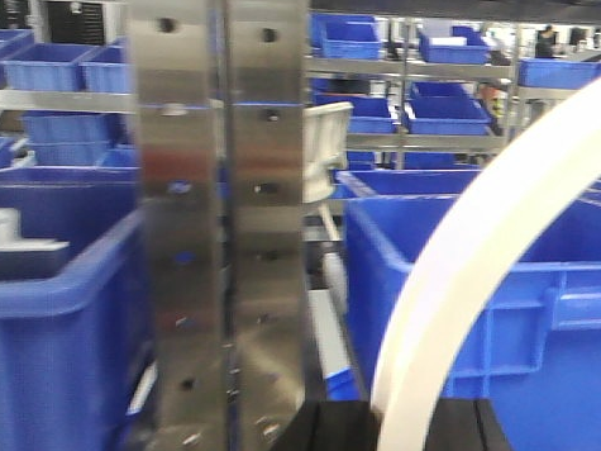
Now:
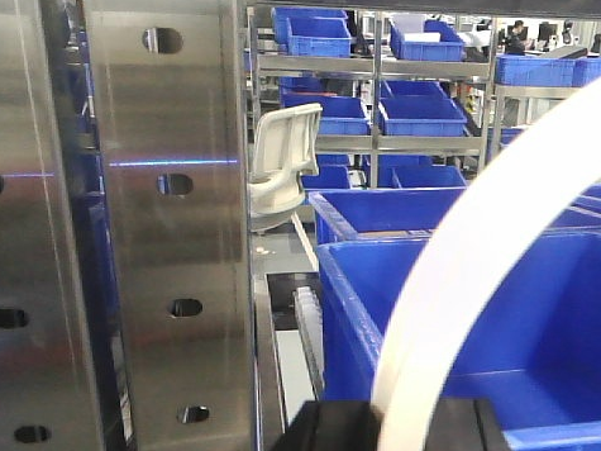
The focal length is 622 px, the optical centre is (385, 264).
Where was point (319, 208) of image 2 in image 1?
[346, 181]
